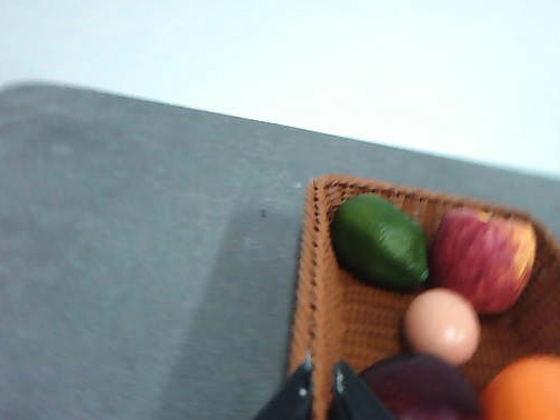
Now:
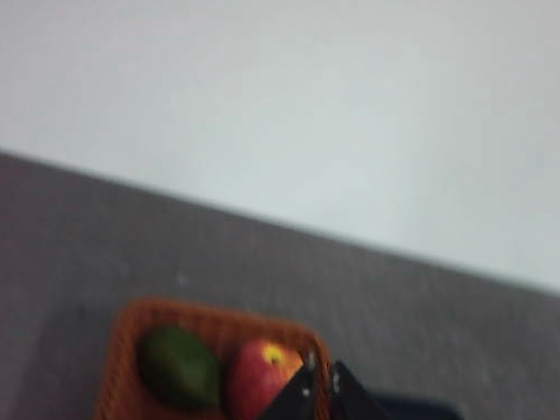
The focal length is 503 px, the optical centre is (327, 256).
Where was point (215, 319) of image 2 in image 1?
[408, 197]
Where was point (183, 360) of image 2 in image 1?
[385, 223]
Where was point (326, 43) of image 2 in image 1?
out of view
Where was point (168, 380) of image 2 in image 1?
[369, 246]
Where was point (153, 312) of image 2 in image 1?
[342, 189]
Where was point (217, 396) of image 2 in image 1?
[426, 267]
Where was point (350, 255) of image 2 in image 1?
[532, 184]
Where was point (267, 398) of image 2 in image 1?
[493, 258]
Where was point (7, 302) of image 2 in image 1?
[192, 202]
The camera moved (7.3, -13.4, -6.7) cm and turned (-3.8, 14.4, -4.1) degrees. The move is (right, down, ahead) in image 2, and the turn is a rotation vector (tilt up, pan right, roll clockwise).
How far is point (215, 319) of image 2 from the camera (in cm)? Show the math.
In image 1: (408, 197)
Lens distortion: small
With the camera's turn undone = (408, 197) rotated by (3.8, -14.4, 4.1) degrees = (286, 165)
Shift in y = 165 − 319 = -154 px
Pixels from centre = 165 − 256 = -91 px
Depth = (focal length × move down − pixels from centre × move ahead) / shift = (503 × (-13.4) − (-91) × (-6.7)) / (-154) = (-6740.2 − 609.7) / (-154) = -7349.9 / (-154) = 47.7 cm
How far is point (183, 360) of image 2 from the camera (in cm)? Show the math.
In image 1: (385, 223)
Lens distortion: small
With the camera's turn undone = (385, 223) rotated by (3.8, -14.4, 4.1) degrees = (261, 189)
Shift in y = 189 − 360 = -171 px
Pixels from centre = 189 − 256 = -67 px
Depth = (focal length × move down − pixels from centre × move ahead) / shift = (503 × (-13.4) − (-67) × (-6.7)) / (-171) = (-6740.2 − 448.9) / (-171) = -7189.1 / (-171) = 42.0 cm
